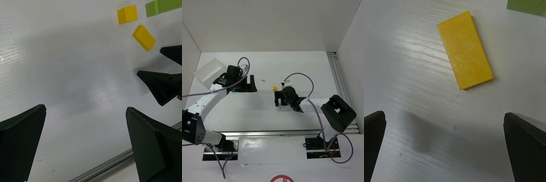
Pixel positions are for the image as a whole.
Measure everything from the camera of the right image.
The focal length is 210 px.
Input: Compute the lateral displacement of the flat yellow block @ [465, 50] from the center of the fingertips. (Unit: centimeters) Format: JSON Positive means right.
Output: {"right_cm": 1.5}
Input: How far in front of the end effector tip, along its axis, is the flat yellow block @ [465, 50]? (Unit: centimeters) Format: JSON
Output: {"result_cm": 3.3}
